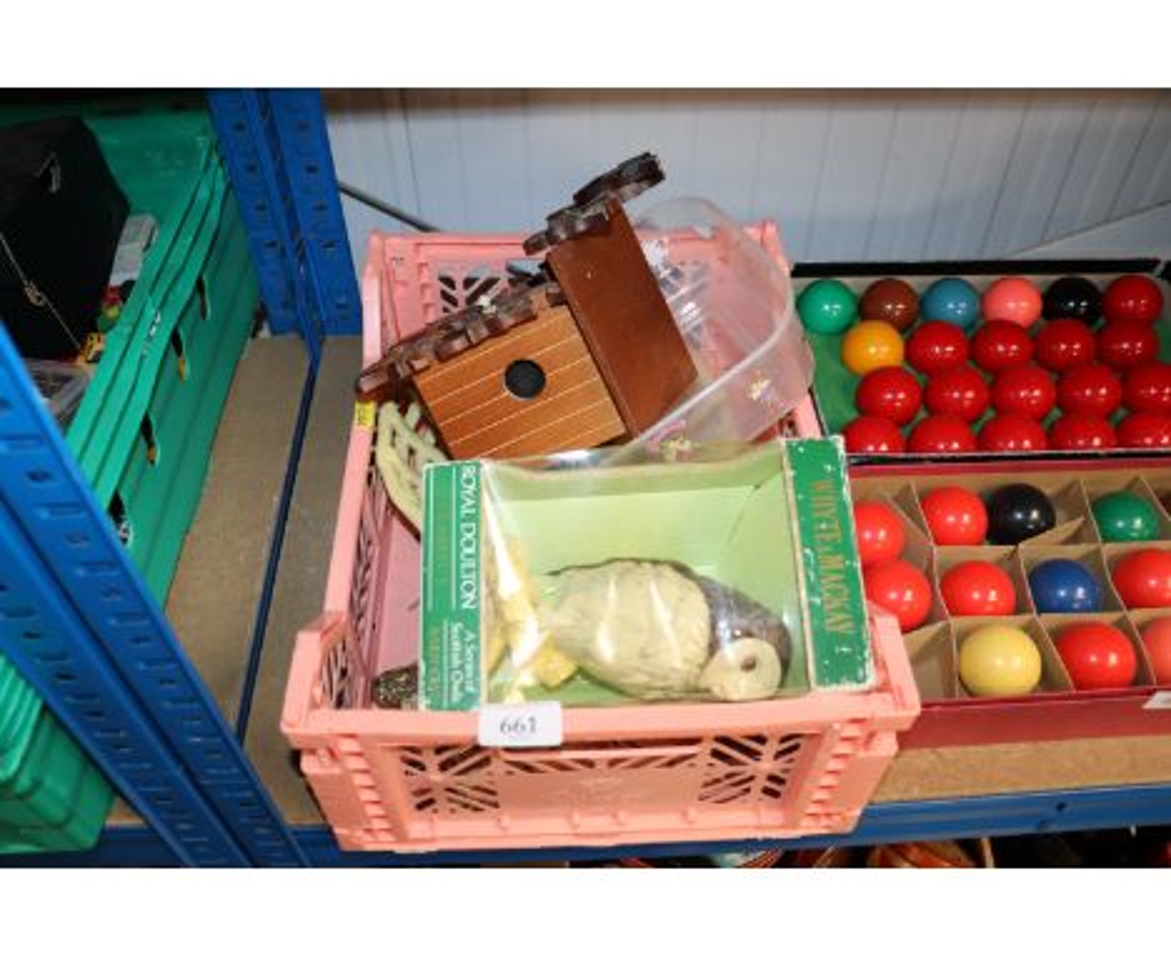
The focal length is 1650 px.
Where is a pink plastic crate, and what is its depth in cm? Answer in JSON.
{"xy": [601, 742], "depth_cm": 90.9}
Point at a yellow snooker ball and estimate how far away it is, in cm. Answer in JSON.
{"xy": [999, 661], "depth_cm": 101.4}
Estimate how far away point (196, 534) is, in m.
1.098
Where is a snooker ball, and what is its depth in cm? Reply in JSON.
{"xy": [1097, 656], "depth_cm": 101.6}
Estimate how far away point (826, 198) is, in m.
1.349
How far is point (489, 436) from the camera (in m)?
1.004
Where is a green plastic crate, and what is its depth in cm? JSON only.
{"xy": [168, 379], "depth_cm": 103.4}
